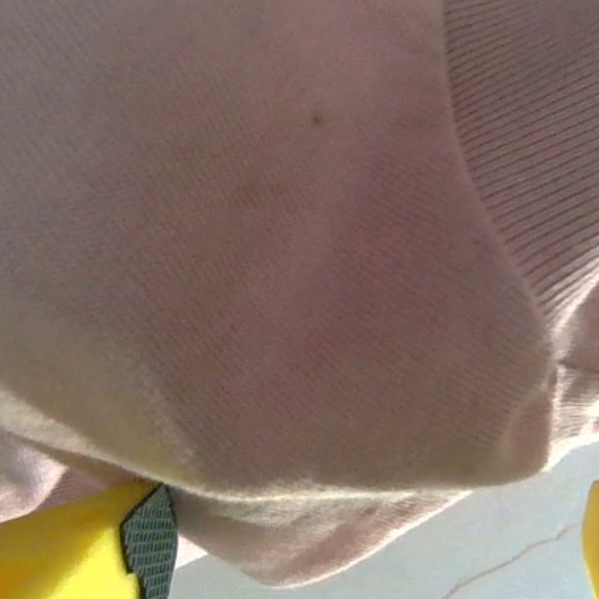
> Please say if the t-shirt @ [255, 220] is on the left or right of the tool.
left
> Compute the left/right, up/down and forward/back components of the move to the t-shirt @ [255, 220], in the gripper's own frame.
left 2.0 centimeters / up 3.7 centimeters / forward 2.7 centimeters
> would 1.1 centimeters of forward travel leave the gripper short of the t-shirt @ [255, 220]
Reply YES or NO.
YES
